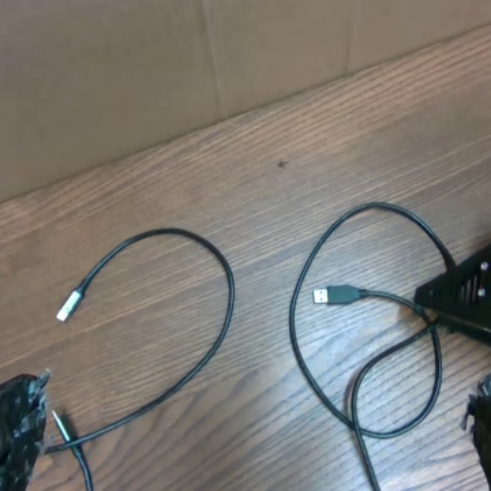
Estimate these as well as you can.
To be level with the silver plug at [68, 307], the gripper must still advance 27.4 centimeters.
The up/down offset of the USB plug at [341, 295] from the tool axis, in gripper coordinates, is 14.7 centimeters down.
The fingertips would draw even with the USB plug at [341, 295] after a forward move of 27.5 centimeters.
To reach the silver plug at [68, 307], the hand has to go left.
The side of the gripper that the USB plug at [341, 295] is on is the right.
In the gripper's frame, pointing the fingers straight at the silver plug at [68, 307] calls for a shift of 18.3 centimeters to the left and 16.1 centimeters down.
